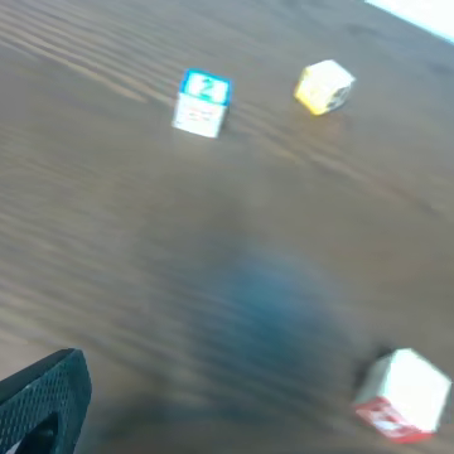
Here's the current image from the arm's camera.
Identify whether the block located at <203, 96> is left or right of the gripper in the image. Left.
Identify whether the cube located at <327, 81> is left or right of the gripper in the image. Right.
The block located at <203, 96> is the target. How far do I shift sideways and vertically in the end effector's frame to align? 4.6 centimeters to the left and 3.1 centimeters up.
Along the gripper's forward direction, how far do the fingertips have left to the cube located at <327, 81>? 28.2 centimeters.
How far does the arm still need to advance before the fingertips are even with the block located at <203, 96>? 20.9 centimeters.
